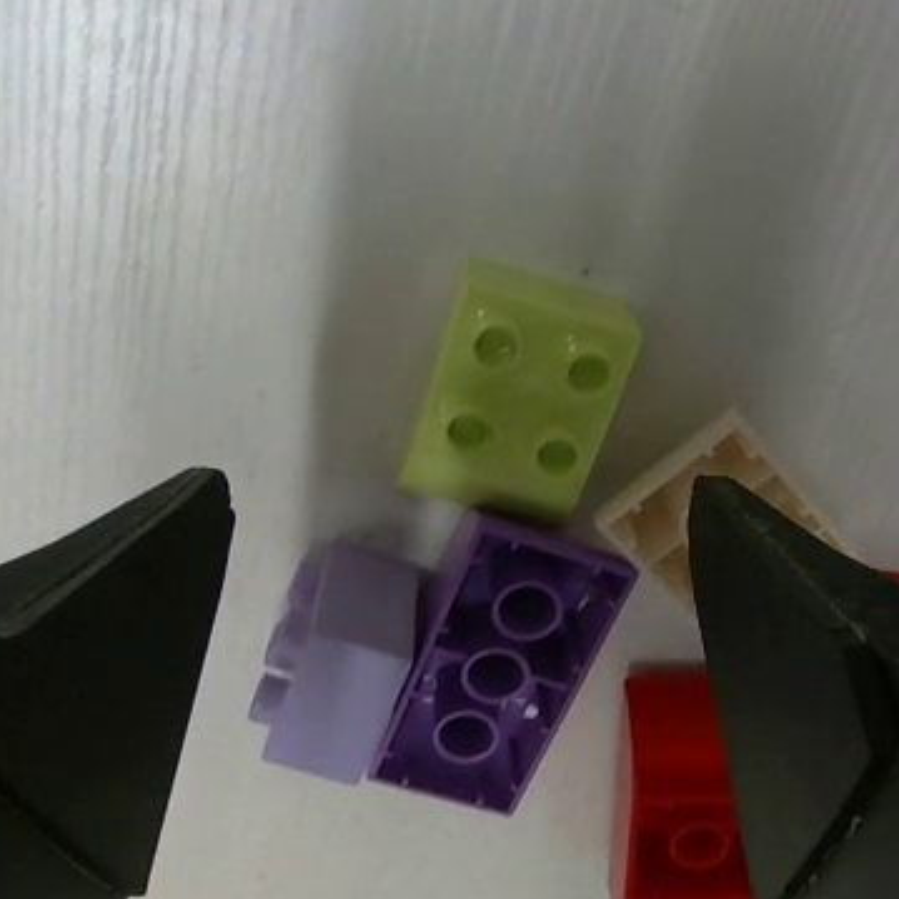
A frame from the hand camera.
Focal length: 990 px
Pick whichever of the tan brick at (657, 514) and the red brick at (697, 832) is closer to the fingertips.
Answer: tan brick
my fingertips and the lime brick at (522, 381): how far apart (m)?
Answer: 0.027
gap between jaw tips and the upturned purple brick at (504, 659) (m)?
Answer: 0.056
Determine how far the end effector tips are from the pale purple brick at (339, 659). (in m)
Answer: 0.046
